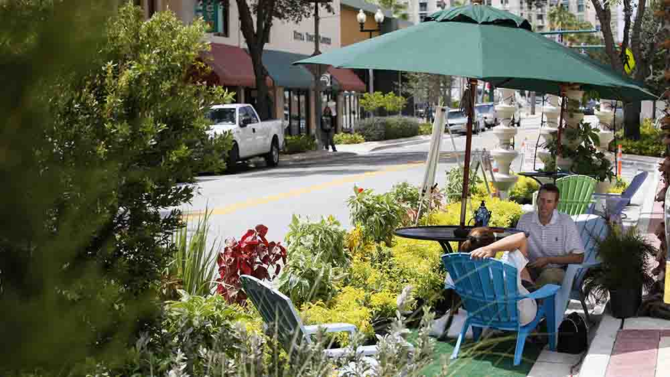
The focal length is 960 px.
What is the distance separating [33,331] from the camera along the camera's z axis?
3150mm

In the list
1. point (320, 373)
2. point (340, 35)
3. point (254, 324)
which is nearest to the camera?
point (320, 373)

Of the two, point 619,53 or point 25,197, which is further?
point 619,53

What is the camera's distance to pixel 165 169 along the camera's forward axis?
12.8 feet

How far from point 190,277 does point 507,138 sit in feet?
37.8

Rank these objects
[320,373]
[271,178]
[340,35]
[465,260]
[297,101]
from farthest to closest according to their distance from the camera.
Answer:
[340,35] → [297,101] → [271,178] → [465,260] → [320,373]

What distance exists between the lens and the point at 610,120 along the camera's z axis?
19.2 m

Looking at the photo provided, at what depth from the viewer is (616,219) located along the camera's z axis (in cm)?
1118

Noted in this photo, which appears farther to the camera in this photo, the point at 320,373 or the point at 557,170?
the point at 557,170

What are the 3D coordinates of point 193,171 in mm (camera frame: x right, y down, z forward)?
(-597, -74, 4047)

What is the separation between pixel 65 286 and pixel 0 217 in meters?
0.37

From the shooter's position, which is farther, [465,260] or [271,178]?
[271,178]

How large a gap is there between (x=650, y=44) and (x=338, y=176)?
71.7 feet

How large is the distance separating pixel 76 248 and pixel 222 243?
352 inches

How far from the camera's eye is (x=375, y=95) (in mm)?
54406

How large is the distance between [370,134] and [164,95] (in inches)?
1679

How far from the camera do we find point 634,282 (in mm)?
7605

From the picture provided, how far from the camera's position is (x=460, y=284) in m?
6.82

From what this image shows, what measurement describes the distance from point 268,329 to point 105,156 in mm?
1291

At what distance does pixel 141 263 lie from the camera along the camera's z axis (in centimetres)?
407

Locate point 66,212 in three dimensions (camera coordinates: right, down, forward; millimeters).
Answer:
(-951, 85, 3389)

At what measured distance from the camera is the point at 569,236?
7.82 m

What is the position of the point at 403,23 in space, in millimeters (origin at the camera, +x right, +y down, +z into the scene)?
(5050, -12289, 71000)
